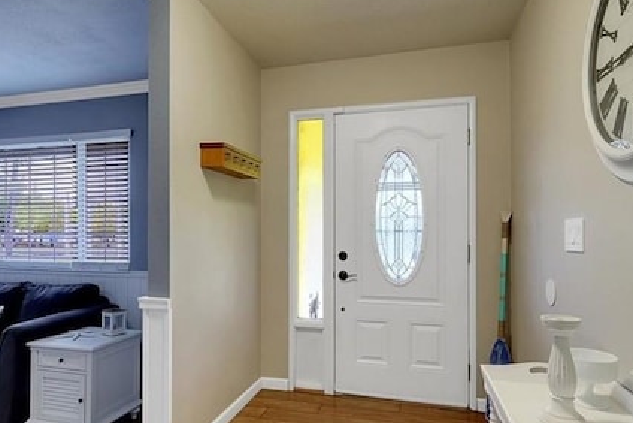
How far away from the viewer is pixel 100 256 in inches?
149

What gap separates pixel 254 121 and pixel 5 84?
2264 mm

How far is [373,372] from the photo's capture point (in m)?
3.16

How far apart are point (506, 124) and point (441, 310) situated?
51.6 inches

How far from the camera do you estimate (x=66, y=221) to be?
386 cm

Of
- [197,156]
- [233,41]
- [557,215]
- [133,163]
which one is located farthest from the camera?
[133,163]

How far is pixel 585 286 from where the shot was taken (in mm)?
1692

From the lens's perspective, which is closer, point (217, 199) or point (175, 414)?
point (175, 414)

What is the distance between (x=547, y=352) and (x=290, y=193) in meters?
1.94

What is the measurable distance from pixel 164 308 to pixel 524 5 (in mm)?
2526

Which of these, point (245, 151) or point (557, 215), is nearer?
point (557, 215)

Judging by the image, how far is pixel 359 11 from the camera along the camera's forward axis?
262 centimetres

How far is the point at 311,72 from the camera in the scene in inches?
133

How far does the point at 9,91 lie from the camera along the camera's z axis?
12.8 feet

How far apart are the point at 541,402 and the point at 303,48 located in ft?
8.45

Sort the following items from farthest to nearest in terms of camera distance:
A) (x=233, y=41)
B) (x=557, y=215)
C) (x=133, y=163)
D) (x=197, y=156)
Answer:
(x=133, y=163) > (x=233, y=41) > (x=197, y=156) > (x=557, y=215)

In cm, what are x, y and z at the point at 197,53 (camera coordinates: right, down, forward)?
(-65, -86, 245)

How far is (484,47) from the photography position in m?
3.09

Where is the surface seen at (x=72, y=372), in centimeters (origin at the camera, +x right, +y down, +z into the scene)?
(-147, 97, 257)

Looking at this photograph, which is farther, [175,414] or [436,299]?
[436,299]

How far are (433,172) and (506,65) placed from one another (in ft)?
2.75

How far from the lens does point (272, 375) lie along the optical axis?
10.9 feet

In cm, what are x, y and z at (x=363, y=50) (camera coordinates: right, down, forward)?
(32, -111, 316)
